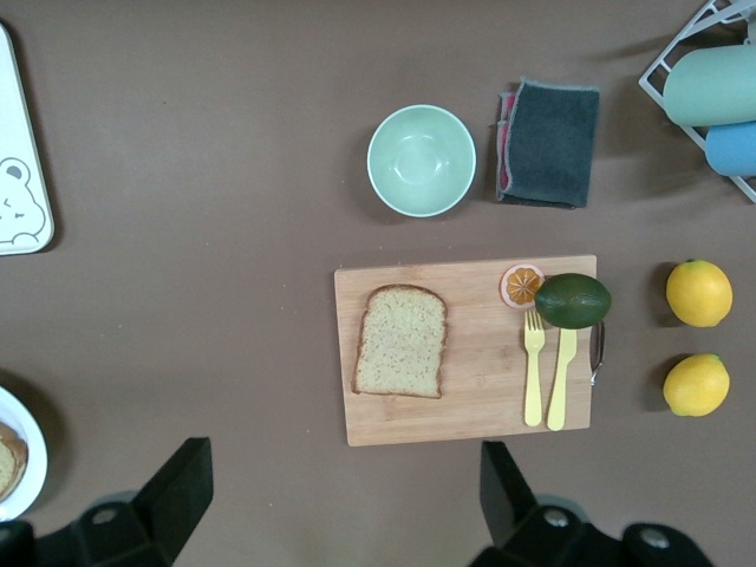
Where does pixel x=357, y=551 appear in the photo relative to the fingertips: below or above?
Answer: Pixel x=357, y=551 appears below the fingertips in the photo.
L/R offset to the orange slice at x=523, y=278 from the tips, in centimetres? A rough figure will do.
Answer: It comes to 19 centimetres to the right.
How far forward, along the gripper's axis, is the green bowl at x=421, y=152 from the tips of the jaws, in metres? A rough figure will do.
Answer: 0.39 metres along the approach axis.
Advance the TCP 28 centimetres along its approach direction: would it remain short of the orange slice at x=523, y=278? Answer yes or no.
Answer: yes
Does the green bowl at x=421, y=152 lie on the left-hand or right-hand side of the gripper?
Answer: Right!
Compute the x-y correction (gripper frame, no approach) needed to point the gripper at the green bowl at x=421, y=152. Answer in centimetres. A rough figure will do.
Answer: Move the gripper 6 centimetres to the right and 17 centimetres up.
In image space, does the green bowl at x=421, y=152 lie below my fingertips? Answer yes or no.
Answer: No.
